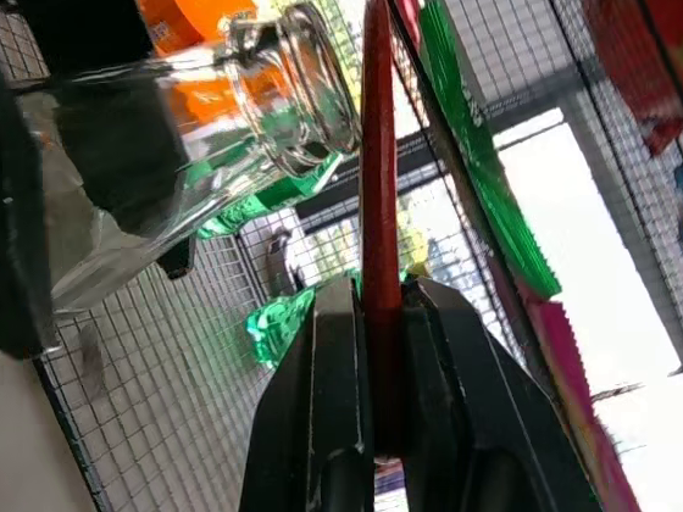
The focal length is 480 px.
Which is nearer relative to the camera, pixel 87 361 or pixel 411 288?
pixel 411 288

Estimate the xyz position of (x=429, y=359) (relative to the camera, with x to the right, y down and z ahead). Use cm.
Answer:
(1.3, 1.5, 7.0)

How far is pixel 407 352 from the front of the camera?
73mm

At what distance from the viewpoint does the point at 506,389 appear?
2.54 inches

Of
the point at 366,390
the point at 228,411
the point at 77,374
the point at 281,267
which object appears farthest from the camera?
the point at 281,267

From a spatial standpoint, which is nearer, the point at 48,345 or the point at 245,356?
the point at 48,345

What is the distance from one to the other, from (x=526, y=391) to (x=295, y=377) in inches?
1.24

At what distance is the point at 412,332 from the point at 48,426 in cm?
18.6

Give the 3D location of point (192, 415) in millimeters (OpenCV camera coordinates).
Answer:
(-89, 95, 286)

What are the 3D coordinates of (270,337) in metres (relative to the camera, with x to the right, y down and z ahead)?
(-0.057, 0.065, 0.385)

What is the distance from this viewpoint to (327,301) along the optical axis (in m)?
0.08

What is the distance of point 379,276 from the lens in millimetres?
81

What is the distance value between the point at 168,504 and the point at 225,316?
6.07 inches

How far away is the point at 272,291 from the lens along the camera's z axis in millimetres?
476

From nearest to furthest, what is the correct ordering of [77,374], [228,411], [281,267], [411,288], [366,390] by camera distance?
1. [366,390]
2. [411,288]
3. [77,374]
4. [228,411]
5. [281,267]

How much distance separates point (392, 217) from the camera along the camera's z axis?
0.09 m

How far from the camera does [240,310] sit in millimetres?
403

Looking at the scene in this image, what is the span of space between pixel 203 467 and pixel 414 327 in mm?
249

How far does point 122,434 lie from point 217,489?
3.22 inches

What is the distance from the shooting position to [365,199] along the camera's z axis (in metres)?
0.09

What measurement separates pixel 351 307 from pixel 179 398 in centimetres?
23.6

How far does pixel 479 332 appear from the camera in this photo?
73 millimetres
